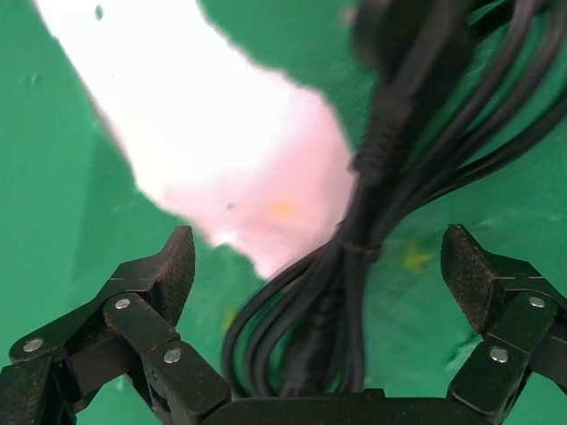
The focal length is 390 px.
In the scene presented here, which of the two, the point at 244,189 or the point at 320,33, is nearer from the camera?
the point at 320,33

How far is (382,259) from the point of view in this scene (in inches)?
6.75

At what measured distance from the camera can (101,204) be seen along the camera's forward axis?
0.18 meters

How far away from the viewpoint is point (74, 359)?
95 millimetres

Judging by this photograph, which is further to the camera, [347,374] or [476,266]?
[347,374]

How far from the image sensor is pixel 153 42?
156 mm

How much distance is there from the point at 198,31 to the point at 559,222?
0.17m

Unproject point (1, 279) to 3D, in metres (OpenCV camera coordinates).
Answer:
(-0.149, 0.036, 0.207)

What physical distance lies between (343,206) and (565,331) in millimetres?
89

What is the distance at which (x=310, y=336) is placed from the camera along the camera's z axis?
17.0 cm

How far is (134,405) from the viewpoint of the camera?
22.3 centimetres

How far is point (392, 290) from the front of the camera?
0.17m

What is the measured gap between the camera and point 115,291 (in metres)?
0.11

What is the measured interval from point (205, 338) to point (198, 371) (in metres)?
0.12

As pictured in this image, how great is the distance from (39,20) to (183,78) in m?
0.06

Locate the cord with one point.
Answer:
(380, 213)

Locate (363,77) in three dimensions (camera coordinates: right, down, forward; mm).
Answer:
(31, -52, 148)

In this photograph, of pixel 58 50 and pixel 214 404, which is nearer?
pixel 214 404
